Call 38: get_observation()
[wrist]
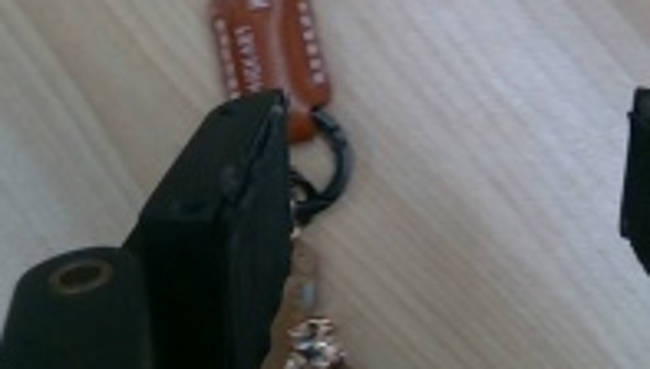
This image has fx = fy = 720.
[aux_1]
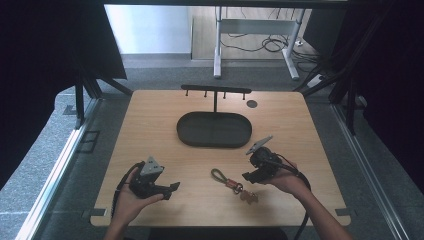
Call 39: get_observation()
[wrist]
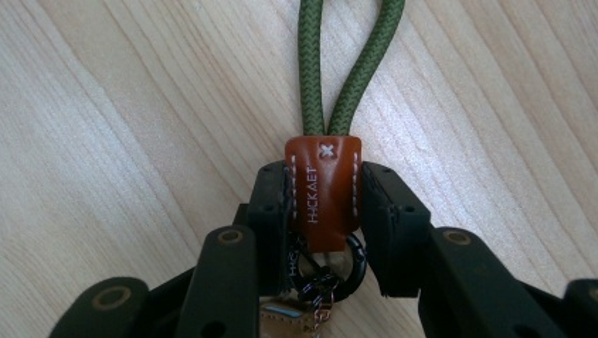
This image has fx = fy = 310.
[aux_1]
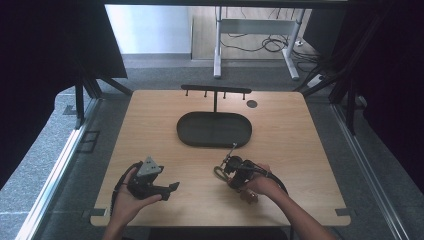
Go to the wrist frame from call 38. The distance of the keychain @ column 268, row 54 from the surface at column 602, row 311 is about 10.3 centimeters.
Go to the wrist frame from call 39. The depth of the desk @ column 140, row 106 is 11.0 centimeters.
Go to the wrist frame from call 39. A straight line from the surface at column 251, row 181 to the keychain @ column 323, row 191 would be 3.5 centimeters long.
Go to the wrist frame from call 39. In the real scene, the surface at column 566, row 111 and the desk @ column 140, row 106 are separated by 15.0 centimeters, point to point.
